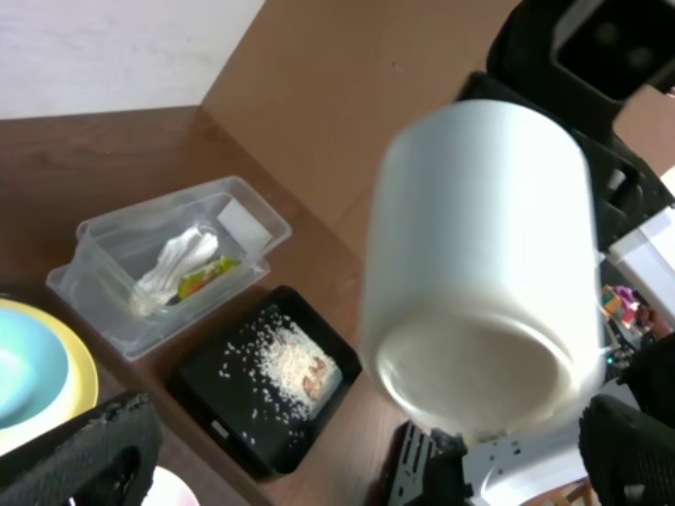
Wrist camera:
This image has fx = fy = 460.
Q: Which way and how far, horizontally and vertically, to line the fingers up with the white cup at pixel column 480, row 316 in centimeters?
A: Roughly 2.8 cm to the right and 0.8 cm up.
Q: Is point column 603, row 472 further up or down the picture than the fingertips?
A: Point column 603, row 472 is further down in the picture.
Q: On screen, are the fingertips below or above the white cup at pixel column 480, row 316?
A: In the camera image, the fingertips are below the white cup at pixel column 480, row 316.
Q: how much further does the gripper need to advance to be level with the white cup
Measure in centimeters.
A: Looks like 2.4 cm.
